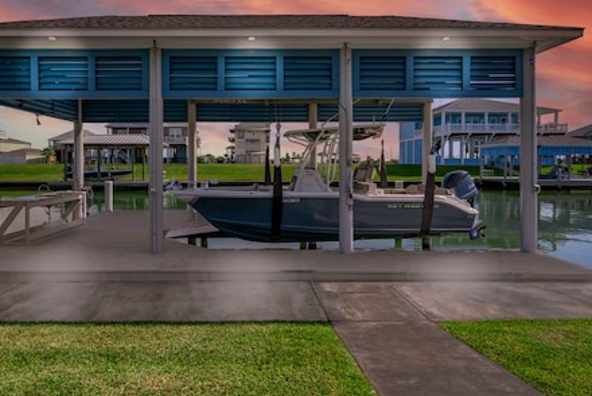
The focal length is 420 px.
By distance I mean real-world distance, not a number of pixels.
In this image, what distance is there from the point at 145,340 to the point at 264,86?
4779 millimetres

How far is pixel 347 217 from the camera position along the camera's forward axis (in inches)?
298

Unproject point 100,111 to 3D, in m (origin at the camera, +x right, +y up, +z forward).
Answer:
(-6.40, 2.83, 13.08)

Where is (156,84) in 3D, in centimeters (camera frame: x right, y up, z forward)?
(-239, 195, 694)

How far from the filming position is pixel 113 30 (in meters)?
6.47

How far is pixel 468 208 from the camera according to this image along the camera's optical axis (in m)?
10.1

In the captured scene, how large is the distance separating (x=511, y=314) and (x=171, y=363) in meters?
3.74

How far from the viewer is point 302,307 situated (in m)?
5.00

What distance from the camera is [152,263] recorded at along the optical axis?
6.41m

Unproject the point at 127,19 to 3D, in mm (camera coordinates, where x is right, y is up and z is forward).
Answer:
(-3302, 3487, 7776)

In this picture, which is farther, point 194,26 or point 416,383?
point 194,26

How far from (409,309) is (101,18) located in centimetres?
777

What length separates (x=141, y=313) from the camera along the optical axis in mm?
4631

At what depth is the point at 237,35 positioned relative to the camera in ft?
21.9

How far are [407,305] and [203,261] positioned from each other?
3.04 m

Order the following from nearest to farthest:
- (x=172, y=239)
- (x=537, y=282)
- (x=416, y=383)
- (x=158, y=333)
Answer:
(x=416, y=383) < (x=158, y=333) < (x=537, y=282) < (x=172, y=239)

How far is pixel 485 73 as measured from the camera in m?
7.72

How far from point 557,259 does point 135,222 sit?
9447 mm

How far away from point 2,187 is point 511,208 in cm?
3249

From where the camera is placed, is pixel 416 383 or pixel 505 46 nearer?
pixel 416 383

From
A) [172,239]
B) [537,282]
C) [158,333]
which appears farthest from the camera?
[172,239]

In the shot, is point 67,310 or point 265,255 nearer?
point 67,310

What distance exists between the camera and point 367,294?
5627mm
